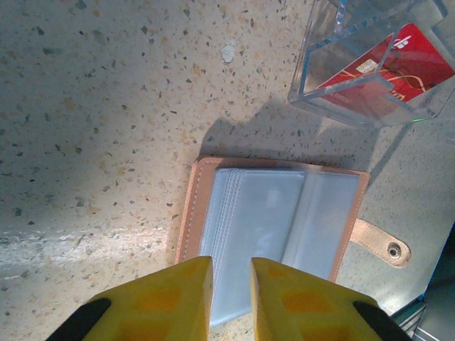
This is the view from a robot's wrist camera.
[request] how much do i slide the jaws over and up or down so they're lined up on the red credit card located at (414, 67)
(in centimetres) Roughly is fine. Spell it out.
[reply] ten centimetres to the right, five centimetres up
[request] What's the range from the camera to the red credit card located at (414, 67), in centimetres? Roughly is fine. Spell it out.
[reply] sixteen centimetres
